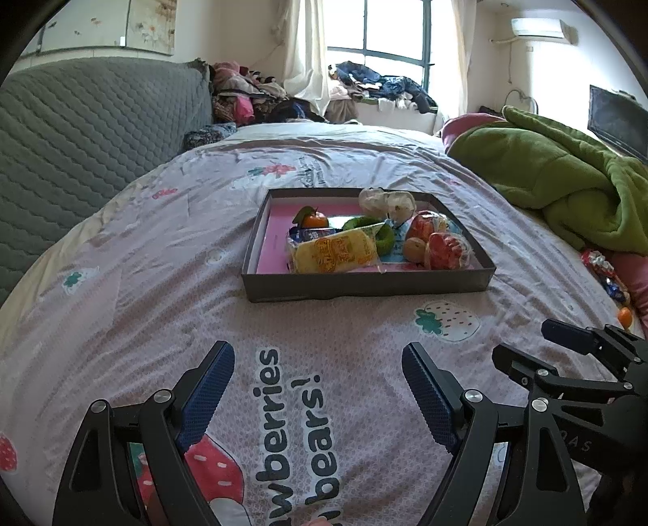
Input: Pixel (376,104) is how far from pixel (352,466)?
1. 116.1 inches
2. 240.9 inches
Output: 1
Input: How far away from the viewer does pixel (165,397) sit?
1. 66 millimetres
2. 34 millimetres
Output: 1
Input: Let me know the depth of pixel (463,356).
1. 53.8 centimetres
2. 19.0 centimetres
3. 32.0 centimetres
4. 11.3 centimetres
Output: 2
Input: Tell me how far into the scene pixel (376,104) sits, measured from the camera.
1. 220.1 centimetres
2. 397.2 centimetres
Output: 1
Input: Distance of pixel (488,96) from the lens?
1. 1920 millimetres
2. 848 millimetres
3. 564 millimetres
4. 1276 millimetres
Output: 1
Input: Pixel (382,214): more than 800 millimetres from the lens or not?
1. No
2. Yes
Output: 1
